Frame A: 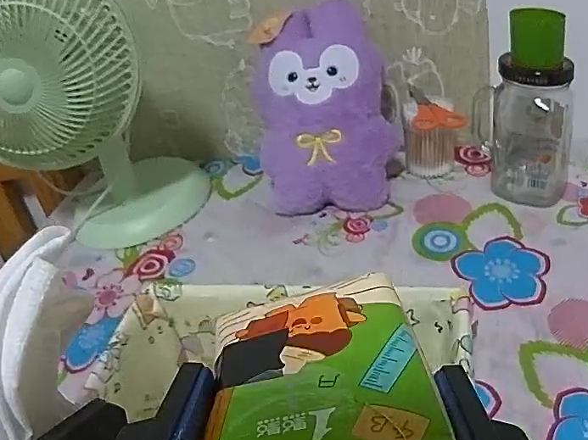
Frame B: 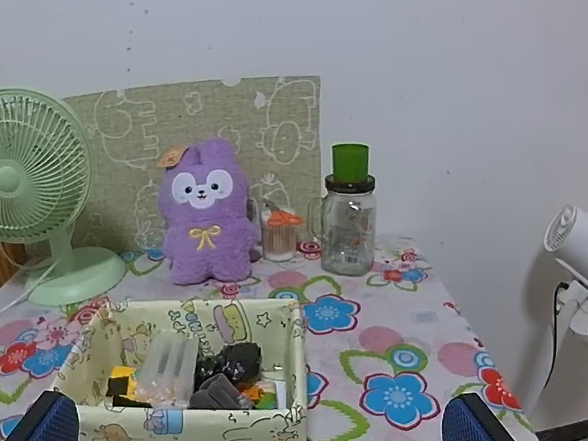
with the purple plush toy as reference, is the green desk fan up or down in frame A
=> up
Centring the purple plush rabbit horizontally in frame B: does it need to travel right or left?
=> right
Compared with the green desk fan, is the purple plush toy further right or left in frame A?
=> right
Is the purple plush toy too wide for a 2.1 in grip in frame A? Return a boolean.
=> true
